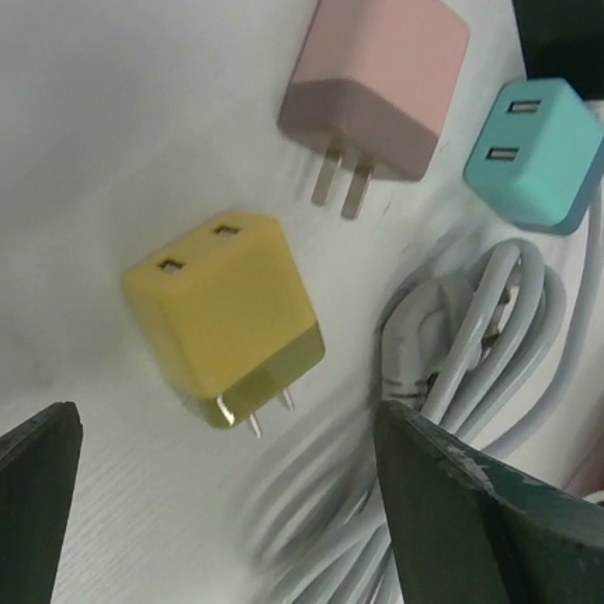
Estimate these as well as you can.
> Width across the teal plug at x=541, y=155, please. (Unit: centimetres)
I'd estimate 4.9 cm.
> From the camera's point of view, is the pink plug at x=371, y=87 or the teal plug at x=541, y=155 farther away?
That's the teal plug.
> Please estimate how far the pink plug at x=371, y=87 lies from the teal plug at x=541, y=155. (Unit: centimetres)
Estimated: 8.6 cm.
